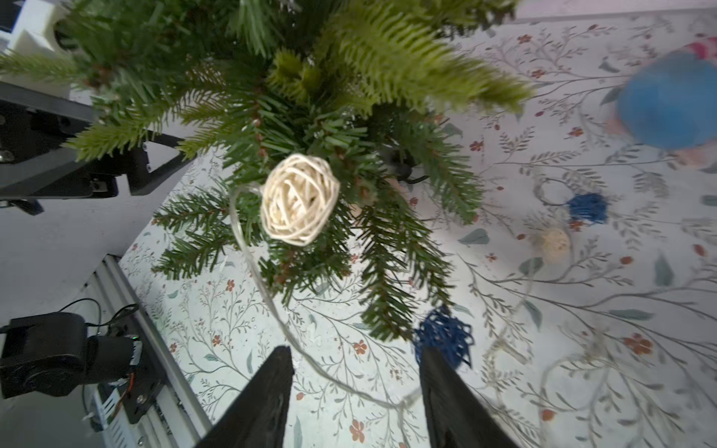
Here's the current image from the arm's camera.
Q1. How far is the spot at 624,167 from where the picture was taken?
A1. That's 0.266 meters.

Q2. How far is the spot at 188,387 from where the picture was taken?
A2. That's 0.368 meters.

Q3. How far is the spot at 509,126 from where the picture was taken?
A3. That's 0.337 meters.

